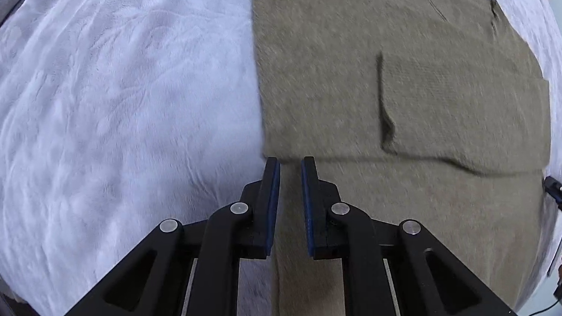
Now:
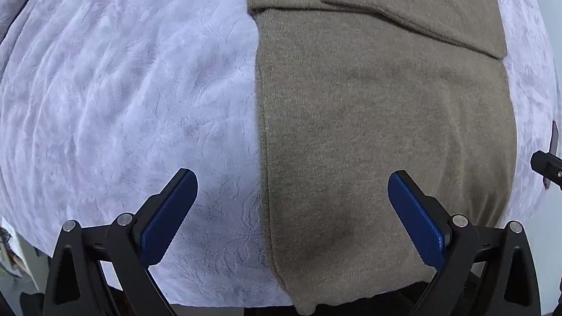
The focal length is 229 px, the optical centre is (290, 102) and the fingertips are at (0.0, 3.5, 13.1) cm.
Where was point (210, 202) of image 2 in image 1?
out of view
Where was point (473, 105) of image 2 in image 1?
[510, 243]
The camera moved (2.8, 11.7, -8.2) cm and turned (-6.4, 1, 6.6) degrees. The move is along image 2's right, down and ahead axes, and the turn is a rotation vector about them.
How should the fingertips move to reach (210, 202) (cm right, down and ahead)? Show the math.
Match in image 1: out of view, so can't triangulate
Depth ≈ 18.6 cm
Right of the camera ≈ -7.3 cm
Down from the camera ≈ 9.1 cm
From the fingertips = (right, down, depth) − fingertips = (-7.3, 9.1, 18.6) − (0.0, 3.5, 13.1) = (-7.3, 5.6, 5.5) cm
Would closing now pinch that exact spot? no
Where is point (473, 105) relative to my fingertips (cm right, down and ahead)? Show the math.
Match in image 1: (510, 243)
Lens distortion: too large to triangulate
Depth ≈ 23.3 cm
Right of the camera ≈ 24.3 cm
Down from the camera ≈ 0.4 cm
From the fingertips = (right, down, depth) − fingertips = (24.3, 0.4, 23.3) − (0.0, 3.5, 13.1) = (24.3, -3.1, 10.2) cm
Would closing now pinch that exact spot? no
